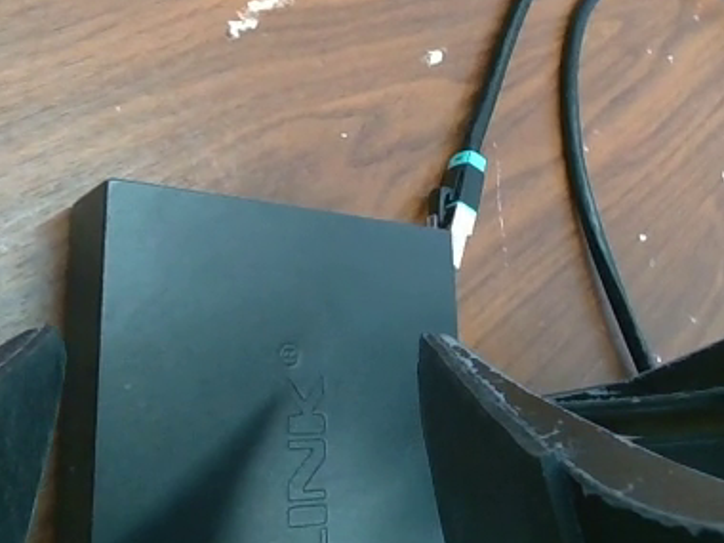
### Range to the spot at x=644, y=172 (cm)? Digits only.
32.1

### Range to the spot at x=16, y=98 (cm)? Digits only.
16.4

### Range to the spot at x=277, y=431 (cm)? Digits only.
16.7

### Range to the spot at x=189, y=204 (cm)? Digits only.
16.1

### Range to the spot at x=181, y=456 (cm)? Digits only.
15.2

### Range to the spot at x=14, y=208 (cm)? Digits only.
16.1

